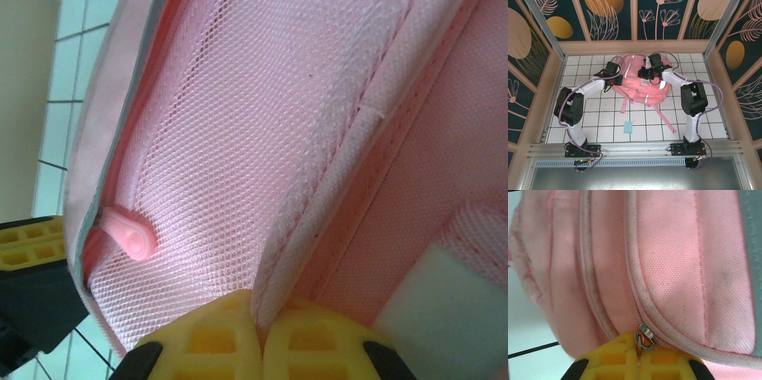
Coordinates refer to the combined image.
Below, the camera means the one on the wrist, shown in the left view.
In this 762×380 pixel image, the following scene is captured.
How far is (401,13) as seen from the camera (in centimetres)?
7.1

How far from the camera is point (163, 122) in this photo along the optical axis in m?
0.130

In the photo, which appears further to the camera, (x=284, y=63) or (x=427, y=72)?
(x=284, y=63)

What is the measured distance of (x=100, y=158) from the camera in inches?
5.33

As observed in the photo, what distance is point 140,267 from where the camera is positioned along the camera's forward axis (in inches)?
5.30

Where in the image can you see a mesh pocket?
[215, 151]

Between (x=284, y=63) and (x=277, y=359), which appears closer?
(x=277, y=359)

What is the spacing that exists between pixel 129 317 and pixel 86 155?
7.3cm

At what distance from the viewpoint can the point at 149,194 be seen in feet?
0.444

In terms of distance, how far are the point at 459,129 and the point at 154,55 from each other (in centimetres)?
11.1

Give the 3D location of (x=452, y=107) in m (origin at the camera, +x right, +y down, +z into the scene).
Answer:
(0.052, -0.022, 0.081)

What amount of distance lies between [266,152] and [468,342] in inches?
2.99

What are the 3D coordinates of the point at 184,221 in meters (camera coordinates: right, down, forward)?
(-0.028, 0.011, 0.125)

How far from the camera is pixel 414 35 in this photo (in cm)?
7.1

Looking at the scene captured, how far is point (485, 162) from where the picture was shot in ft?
0.255

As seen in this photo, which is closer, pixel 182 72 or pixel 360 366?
pixel 360 366

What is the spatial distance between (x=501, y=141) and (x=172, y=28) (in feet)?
0.383

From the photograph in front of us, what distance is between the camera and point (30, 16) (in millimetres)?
528
